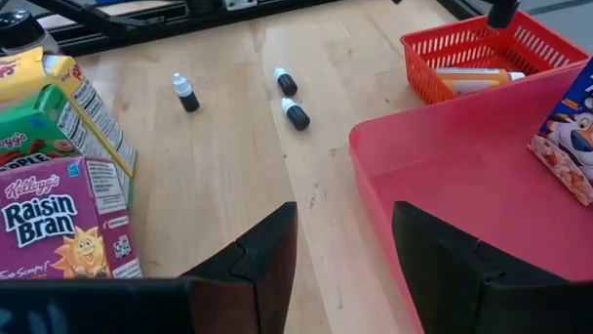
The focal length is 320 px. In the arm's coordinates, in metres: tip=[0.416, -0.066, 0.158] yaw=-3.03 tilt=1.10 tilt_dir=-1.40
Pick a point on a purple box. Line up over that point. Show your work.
Purple box: at (54, 217)
Where the gripper would land: (352, 331)
Gap right in the image: about -0.194 m
Gap up in the image: about 0.053 m
Image right, in the arm's axes = (cos(yaw), sin(yaw)) = (cos(-3.03), sin(-3.03)) = (-0.994, -0.111)
Image up, in the arm's axes = (-sin(yaw), cos(yaw)) = (0.111, -0.994)
Move = gap right * image right + gap up * image up = -0.194 * (-0.994, -0.111) + 0.053 * (0.111, -0.994) = (0.199, -0.031) m
New position = tip + move = (0.416, -0.066) + (0.199, -0.031) = (0.615, -0.097) m
Distance to move = sqrt(0.199^2 + (-0.031)^2) = 0.201 m
Already lined up (within 0.02 m)? 0.201 >= 0.02, so no
